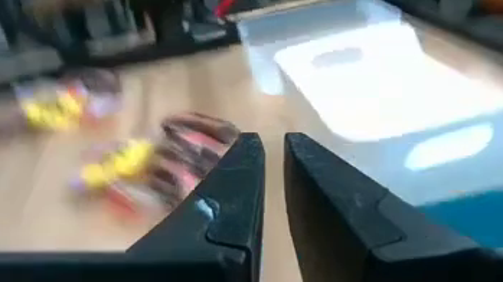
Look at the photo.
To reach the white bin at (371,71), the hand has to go right.
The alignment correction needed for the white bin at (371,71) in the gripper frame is 4.8 inches right and 4.2 inches down.
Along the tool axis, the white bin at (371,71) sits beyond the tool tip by 14.0 inches.
